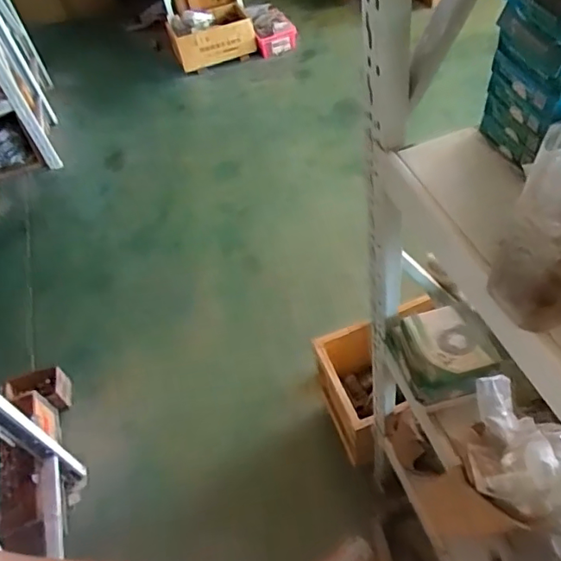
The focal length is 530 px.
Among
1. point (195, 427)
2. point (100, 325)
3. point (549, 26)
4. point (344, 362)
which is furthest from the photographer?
point (100, 325)

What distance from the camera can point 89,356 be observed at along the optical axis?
1768mm

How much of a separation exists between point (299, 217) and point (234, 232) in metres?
0.256

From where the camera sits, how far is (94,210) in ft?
6.804

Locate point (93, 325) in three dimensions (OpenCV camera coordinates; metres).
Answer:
(-0.616, 0.147, 1.828)

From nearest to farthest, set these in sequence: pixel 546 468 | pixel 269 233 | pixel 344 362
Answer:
1. pixel 546 468
2. pixel 344 362
3. pixel 269 233

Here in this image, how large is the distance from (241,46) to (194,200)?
1018mm

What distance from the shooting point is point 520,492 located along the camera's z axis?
1.809ft

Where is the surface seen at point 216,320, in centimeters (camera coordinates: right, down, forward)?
(-21.5, 13.4, 183.7)

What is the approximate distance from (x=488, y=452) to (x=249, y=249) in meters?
1.460

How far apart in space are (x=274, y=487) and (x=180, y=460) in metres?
0.282

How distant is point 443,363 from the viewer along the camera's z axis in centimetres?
69.2

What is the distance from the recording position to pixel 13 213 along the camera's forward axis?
2.114 metres

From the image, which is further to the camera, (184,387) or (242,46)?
(242,46)

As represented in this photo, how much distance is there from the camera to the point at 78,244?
198.9 cm

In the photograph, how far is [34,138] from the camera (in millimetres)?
2093

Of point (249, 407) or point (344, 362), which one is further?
point (249, 407)

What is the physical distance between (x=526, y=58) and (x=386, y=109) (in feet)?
0.463

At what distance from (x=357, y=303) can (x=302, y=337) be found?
0.211 m

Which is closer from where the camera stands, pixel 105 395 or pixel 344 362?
pixel 344 362

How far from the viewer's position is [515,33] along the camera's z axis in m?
0.410

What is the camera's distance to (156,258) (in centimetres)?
200.2

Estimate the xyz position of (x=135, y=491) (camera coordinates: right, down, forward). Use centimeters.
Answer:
(-38.6, 56.3, 149.7)
